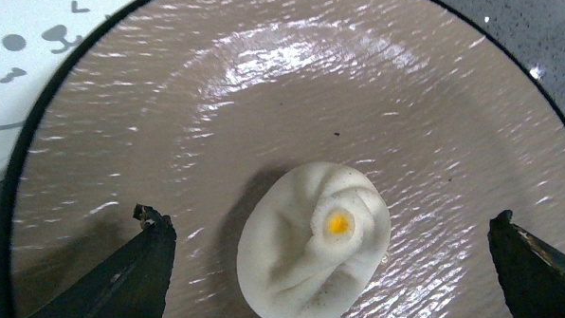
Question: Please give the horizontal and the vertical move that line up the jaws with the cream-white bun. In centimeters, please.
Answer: 0.3 cm to the left; 1.0 cm down.

